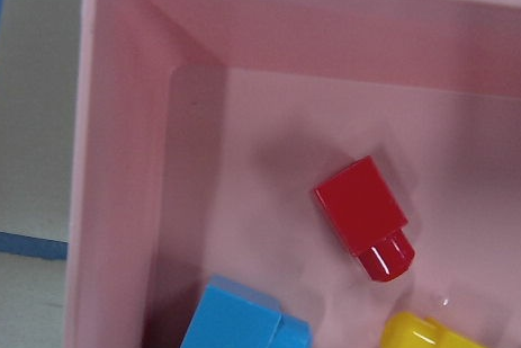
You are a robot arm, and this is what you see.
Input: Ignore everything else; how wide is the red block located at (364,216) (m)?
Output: approx. 0.035 m
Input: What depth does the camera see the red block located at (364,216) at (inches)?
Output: approx. 10.7 in
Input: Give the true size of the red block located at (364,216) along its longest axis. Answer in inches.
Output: approx. 2.5 in
